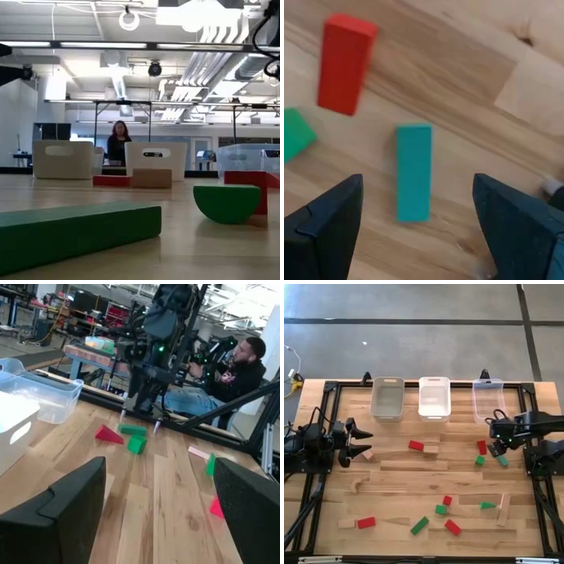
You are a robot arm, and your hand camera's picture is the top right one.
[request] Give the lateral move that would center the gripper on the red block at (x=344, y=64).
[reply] 5 centimetres to the left
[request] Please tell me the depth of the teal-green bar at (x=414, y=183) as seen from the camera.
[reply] 19 centimetres
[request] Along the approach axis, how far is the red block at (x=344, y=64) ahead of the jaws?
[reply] 8 centimetres
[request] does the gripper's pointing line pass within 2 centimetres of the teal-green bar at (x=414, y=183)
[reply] nope
